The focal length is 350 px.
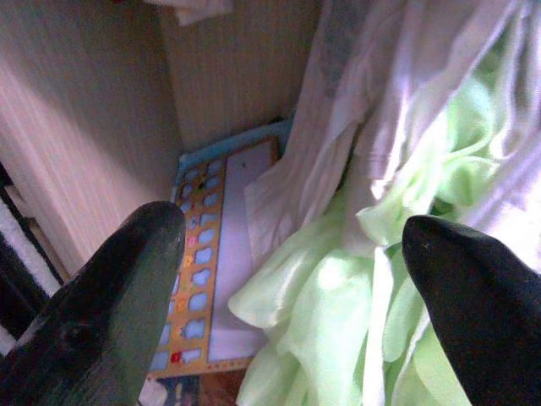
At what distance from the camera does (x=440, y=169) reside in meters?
0.185

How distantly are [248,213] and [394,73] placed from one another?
0.297 metres

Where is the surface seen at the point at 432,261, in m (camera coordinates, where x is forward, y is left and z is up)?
(0.089, -0.042, -0.016)

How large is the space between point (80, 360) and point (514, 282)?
0.077m

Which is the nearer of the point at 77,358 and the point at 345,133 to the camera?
the point at 77,358

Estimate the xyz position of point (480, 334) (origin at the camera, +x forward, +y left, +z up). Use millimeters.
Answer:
(70, -43, -27)

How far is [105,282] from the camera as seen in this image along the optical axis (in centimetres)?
6.3

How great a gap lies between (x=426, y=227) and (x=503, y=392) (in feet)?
0.135

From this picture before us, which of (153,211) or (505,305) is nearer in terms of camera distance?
(505,305)

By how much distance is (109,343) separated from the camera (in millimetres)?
58

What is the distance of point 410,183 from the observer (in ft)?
0.611

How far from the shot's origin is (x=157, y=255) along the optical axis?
79mm

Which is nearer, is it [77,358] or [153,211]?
[77,358]

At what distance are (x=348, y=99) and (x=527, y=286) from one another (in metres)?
0.218

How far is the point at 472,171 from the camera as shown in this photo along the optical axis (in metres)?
0.176

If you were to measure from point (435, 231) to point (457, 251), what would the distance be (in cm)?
1.2

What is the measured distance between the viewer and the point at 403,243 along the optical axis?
0.349ft

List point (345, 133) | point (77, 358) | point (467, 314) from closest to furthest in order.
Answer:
point (77, 358) < point (467, 314) < point (345, 133)

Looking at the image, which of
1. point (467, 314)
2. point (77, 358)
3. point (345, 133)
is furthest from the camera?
point (345, 133)

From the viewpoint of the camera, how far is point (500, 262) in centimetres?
6.9

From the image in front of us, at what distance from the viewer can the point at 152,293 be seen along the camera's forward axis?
7.7cm

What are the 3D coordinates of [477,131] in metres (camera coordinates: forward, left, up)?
(0.176, -0.106, 0.037)

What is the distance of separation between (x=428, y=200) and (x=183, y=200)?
405mm
